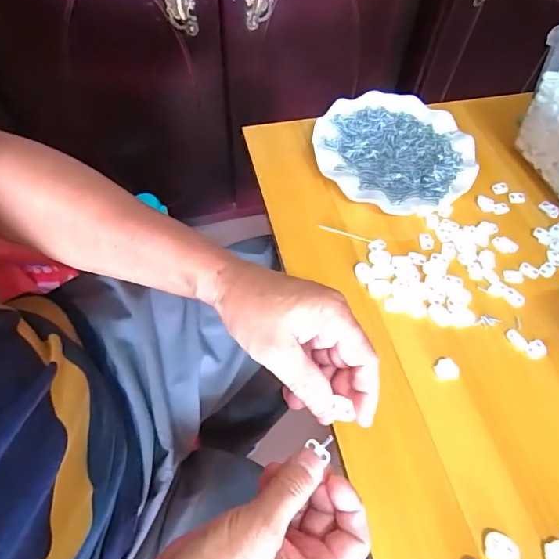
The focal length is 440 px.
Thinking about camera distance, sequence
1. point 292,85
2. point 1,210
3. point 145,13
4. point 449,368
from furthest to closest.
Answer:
point 292,85 > point 145,13 > point 449,368 > point 1,210

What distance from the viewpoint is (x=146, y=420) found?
424mm

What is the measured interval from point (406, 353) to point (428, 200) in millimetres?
169

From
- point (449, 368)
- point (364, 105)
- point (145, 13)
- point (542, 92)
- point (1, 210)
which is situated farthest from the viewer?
point (145, 13)

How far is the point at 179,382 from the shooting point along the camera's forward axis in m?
0.463

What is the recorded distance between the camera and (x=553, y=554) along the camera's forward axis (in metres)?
0.319

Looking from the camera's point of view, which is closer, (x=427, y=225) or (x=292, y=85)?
(x=427, y=225)

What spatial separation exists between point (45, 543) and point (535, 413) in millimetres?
375

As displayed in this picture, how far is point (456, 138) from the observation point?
51.6 centimetres

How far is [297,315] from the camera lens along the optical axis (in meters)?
0.295

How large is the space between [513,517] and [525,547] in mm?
19

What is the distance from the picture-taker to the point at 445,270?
439mm

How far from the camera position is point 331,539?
28.4 cm

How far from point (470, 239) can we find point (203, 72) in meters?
0.505

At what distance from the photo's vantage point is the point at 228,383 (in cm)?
49.2

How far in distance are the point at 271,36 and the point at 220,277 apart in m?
0.530

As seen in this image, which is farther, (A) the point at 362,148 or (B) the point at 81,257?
(A) the point at 362,148

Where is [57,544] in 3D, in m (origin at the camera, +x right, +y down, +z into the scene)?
(-0.138, 0.164, 0.286)

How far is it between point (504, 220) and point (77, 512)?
0.471 m

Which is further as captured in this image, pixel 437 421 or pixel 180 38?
pixel 180 38

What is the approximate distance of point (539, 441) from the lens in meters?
0.366

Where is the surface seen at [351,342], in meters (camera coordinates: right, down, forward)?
(0.048, 0.042, 0.297)

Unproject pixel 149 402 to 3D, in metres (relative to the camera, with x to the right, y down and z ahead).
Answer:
(-0.124, 0.117, 0.429)
